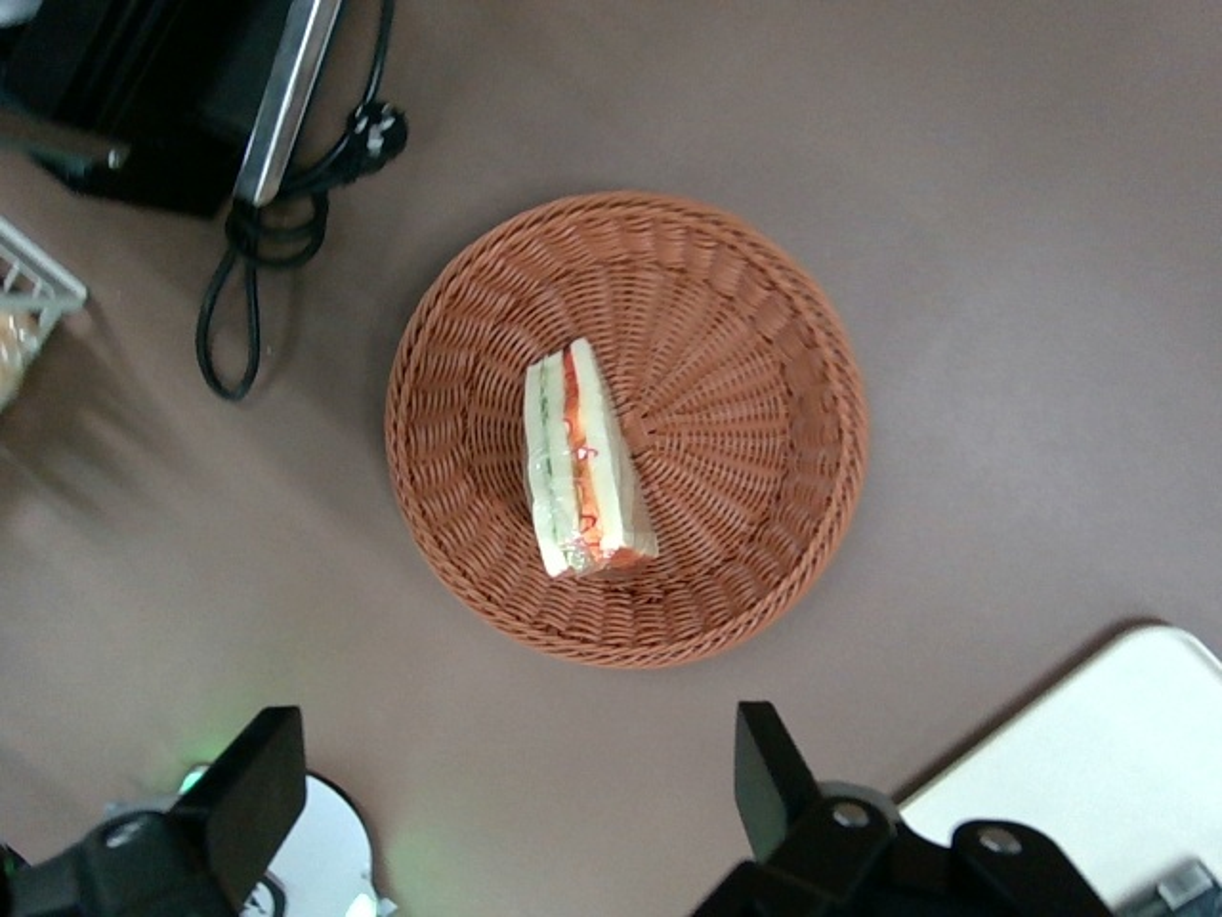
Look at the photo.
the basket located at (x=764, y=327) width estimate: 29.2 cm.
